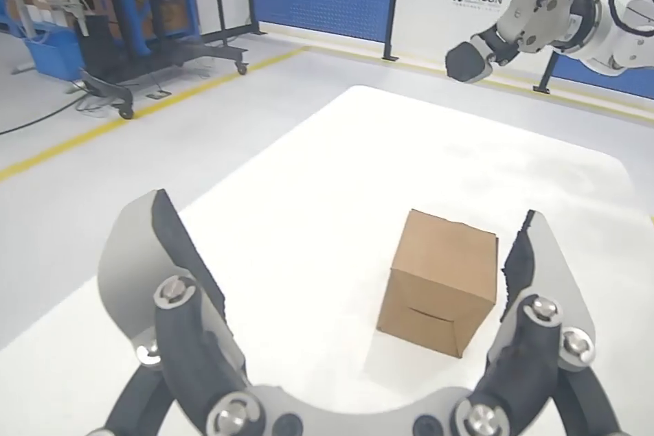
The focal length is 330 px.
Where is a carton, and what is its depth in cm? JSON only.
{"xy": [440, 285], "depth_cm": 23.5}
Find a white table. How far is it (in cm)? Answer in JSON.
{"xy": [560, 188], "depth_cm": 53.1}
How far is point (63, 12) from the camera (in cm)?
205.5
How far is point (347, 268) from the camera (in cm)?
34.6
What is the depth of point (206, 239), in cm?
35.3
